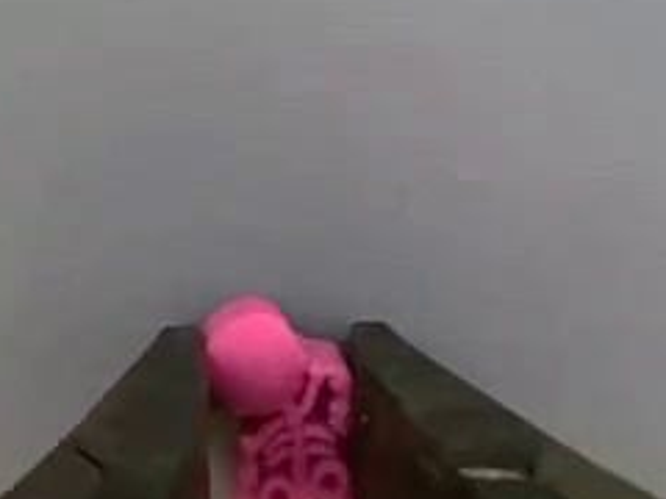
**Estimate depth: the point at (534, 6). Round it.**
11 centimetres

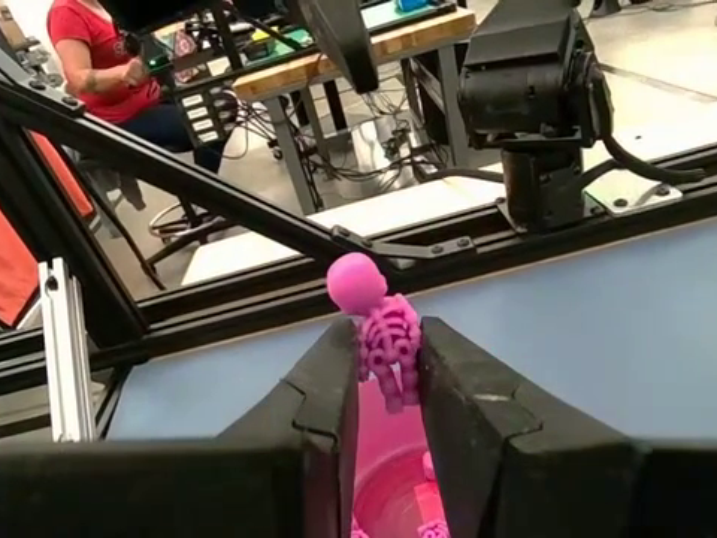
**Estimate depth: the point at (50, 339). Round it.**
33 centimetres

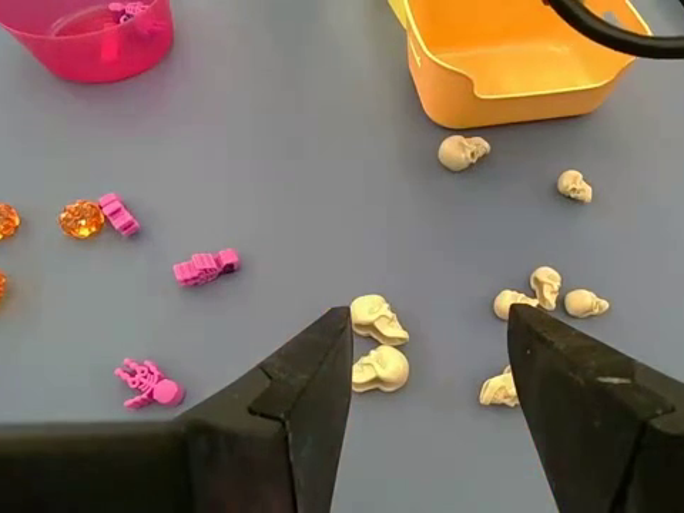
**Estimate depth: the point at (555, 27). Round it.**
35 centimetres

